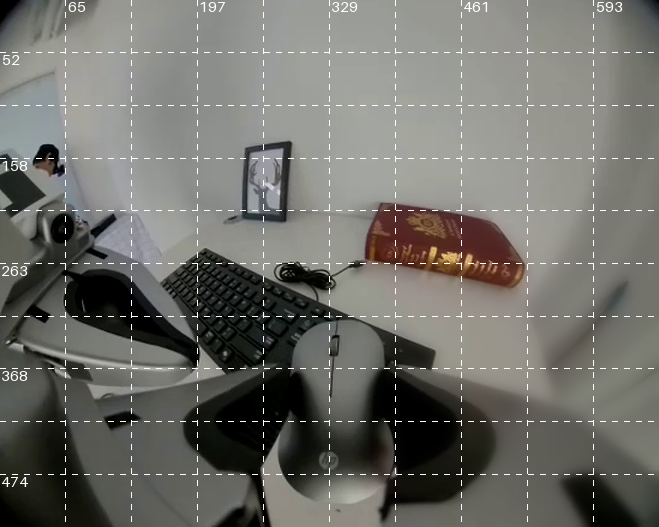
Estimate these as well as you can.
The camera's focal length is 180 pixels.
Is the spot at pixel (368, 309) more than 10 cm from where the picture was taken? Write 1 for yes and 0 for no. 1
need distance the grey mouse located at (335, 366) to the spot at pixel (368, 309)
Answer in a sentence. I'd say 14.3 cm.
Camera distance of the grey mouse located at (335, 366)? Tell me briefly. Close to 9.3 cm.
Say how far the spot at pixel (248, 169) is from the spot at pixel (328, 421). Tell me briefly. 57.0 cm or so.
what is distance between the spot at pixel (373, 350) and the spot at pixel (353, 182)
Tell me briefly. ~40.3 cm
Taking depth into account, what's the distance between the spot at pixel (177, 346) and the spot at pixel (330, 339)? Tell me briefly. Estimated: 8.7 cm.
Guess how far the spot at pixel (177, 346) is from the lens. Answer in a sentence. Its depth is about 7.9 cm.
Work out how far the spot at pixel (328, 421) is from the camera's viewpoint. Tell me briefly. About 7.4 cm from the camera.
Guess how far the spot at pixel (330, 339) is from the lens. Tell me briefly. Approximately 10.5 cm.
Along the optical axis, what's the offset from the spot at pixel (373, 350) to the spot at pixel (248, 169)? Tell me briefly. Approximately 37.3 cm.
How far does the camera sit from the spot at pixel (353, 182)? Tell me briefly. About 41.9 cm from the camera.
